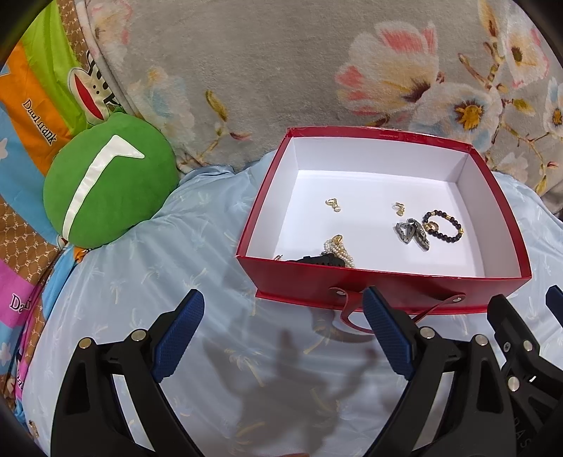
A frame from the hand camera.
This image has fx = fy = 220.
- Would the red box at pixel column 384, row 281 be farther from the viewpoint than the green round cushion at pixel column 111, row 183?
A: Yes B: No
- B: No
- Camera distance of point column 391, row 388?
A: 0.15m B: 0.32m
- A: 0.15m
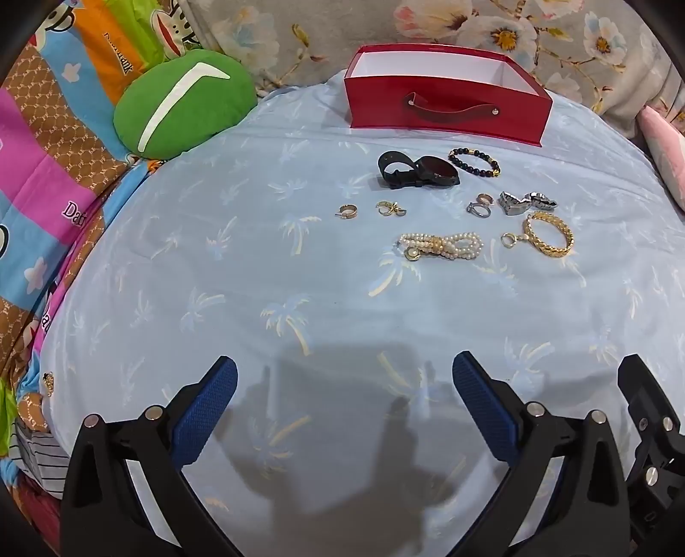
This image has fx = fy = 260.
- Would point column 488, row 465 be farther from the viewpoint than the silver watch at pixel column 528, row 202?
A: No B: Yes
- A: No
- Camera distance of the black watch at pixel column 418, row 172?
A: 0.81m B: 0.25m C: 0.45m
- B: 0.25m
